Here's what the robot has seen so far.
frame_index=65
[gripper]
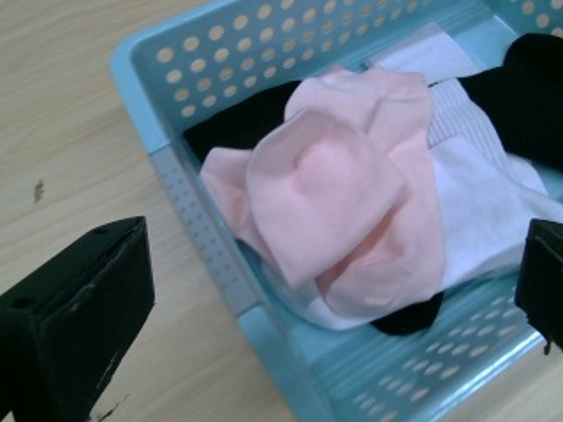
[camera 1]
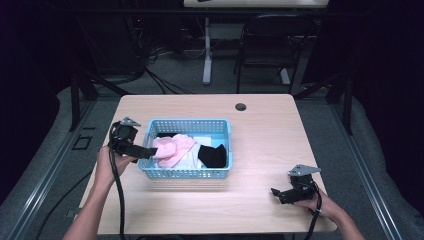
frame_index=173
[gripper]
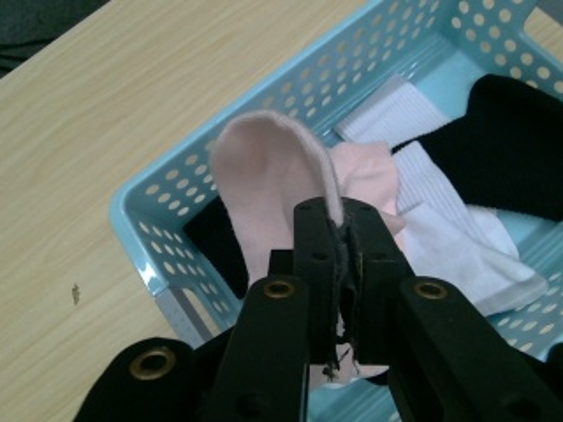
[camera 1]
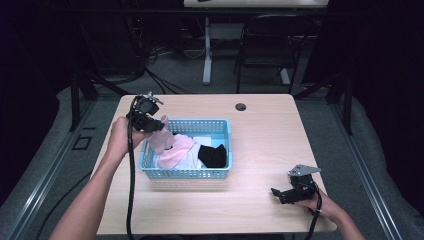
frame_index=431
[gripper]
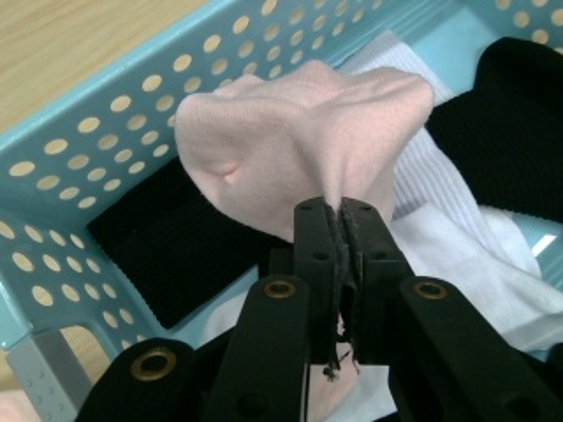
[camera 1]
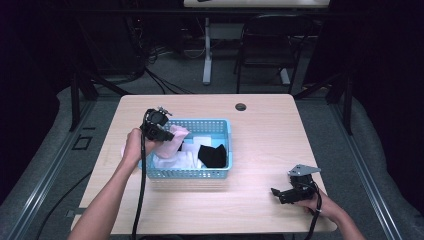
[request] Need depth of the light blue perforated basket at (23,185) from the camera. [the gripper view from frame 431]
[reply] 15.9 cm.
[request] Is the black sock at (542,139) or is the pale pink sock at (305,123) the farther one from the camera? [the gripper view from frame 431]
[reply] The black sock.
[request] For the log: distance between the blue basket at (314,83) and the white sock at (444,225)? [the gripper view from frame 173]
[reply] 12.9 cm.
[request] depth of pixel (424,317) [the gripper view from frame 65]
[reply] 20.7 cm.
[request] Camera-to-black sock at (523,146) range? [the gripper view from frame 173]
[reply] 25.9 cm.
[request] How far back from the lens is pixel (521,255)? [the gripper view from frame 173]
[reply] 26.0 cm.
